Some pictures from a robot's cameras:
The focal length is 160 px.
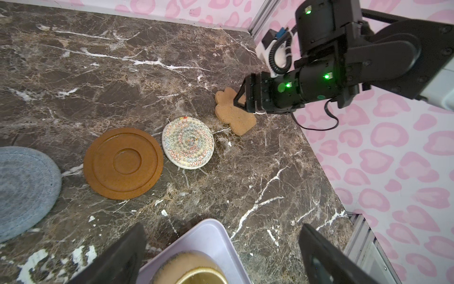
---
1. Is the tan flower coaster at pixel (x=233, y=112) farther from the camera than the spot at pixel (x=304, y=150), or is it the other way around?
spot at pixel (x=304, y=150)
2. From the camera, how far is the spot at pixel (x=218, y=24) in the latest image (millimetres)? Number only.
536
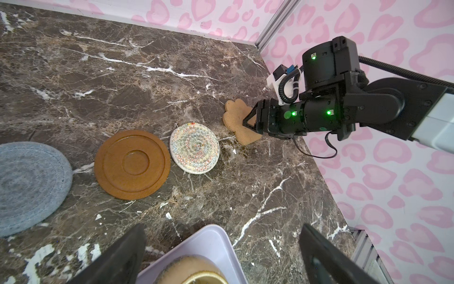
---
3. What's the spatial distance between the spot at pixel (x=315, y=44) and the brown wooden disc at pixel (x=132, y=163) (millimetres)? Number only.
621
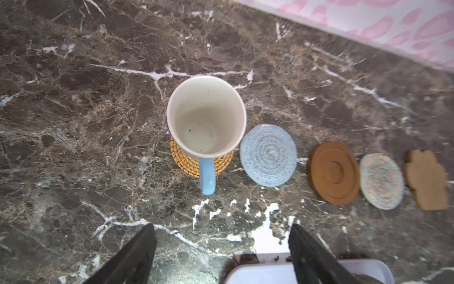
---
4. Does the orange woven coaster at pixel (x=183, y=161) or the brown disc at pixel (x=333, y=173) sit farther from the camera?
brown disc
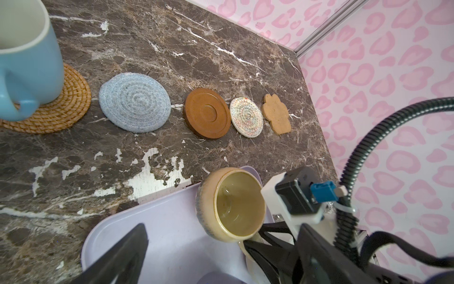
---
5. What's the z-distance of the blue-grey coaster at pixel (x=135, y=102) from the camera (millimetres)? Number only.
268
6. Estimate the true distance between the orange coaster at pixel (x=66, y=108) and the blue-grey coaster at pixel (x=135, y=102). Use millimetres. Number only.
87
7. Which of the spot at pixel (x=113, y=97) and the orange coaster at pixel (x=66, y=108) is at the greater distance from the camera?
spot at pixel (x=113, y=97)
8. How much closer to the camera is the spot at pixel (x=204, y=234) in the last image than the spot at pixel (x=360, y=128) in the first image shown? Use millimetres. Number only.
203
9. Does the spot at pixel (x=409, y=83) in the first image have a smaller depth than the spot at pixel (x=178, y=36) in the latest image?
Yes
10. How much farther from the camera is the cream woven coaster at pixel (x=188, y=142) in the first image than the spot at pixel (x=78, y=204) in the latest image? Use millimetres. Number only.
115
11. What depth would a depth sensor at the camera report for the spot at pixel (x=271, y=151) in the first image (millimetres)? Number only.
426
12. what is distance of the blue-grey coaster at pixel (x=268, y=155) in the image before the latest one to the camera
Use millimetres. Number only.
282
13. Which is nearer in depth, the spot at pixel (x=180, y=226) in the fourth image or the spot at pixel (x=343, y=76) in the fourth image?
spot at pixel (x=180, y=226) in the fourth image
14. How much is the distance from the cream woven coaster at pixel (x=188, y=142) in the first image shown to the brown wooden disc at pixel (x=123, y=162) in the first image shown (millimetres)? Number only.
114
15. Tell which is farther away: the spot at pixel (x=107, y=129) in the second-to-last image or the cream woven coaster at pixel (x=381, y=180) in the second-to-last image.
cream woven coaster at pixel (x=381, y=180) in the second-to-last image
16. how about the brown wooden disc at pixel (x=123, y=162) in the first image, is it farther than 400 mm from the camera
No
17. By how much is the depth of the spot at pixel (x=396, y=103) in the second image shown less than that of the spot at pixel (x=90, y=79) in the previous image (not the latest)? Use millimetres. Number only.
81
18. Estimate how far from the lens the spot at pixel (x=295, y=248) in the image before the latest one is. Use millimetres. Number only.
86
